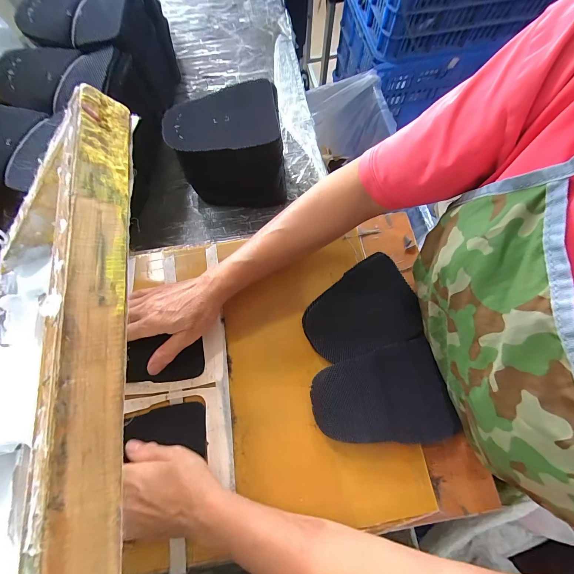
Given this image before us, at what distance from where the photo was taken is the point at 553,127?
0.17m

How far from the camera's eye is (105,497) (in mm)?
128

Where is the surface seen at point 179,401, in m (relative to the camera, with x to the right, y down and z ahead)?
(-0.126, 0.135, 0.334)

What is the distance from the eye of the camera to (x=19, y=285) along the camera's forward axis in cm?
31.0

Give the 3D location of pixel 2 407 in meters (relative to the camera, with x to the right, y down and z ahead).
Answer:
(-0.260, 0.110, 0.260)

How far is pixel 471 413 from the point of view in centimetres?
21.9

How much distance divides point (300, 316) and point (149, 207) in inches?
12.28

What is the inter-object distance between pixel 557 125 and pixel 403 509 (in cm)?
35.5

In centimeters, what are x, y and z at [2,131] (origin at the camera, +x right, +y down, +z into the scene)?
(-33.6, -18.4, 33.6)

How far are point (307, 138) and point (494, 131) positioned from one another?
13.59 inches

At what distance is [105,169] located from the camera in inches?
6.94

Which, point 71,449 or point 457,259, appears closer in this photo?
point 71,449

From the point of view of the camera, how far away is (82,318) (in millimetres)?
143

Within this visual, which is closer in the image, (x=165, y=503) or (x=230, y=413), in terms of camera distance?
(x=165, y=503)

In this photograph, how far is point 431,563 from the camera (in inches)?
9.02

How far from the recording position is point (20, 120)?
339mm

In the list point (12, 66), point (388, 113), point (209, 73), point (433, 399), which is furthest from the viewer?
point (388, 113)

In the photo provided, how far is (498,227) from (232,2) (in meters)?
0.73

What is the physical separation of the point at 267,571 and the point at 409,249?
37.2 centimetres

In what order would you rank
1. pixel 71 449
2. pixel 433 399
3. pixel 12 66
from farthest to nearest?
pixel 12 66, pixel 433 399, pixel 71 449

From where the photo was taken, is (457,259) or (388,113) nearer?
(457,259)

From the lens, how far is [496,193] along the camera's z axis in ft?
0.68

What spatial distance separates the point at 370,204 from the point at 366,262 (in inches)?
3.22
